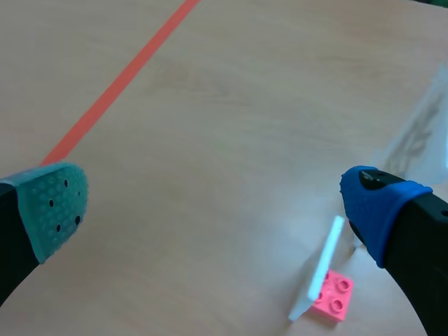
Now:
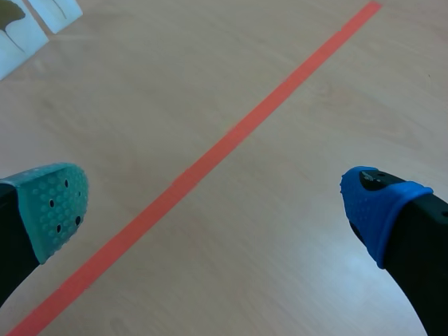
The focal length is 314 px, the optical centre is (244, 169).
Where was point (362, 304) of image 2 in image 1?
[217, 249]
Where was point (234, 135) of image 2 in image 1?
[78, 131]
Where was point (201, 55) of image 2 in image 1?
[35, 64]
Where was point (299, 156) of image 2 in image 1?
[144, 135]
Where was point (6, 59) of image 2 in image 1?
out of view
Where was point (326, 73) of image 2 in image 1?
[162, 57]
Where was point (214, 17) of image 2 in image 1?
[46, 26]
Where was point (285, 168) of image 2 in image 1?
[132, 148]
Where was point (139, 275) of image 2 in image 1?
out of view
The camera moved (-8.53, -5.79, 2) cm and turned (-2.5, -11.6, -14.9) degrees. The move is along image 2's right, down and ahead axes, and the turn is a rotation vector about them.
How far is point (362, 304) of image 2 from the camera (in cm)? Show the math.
In image 1: (217, 249)
Lens distortion: small
Corrected for the turn = (217, 249) rotated by (2.5, 11.6, 14.9) degrees = (262, 233)
Parallax in x = 262 - 362 = -100 px
Pixels from centre = 262 - 244 = 18 px
Depth = (focal length * move right - pixels from centre * move ahead) / parallax = (314 * (-8.53) - 18 * 2) / (-100) = (-2678.42 - 36) / (-100) = -2714.42 / (-100) = 27.1 cm
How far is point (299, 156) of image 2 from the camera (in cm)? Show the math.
In image 1: (144, 135)
Lens distortion: small
Corrected for the turn = (144, 135) rotated by (2.5, 11.6, 14.9) degrees = (223, 107)
Parallax in x = 223 - 299 = -76 px
Pixels from centre = 223 - 244 = -21 px
Depth = (focal length * move right - pixels from centre * move ahead) / parallax = (314 * (-8.53) - (-21) * 2) / (-76) = (-2678.42 - (-42)) / (-76) = -2636.42 / (-76) = 34.7 cm
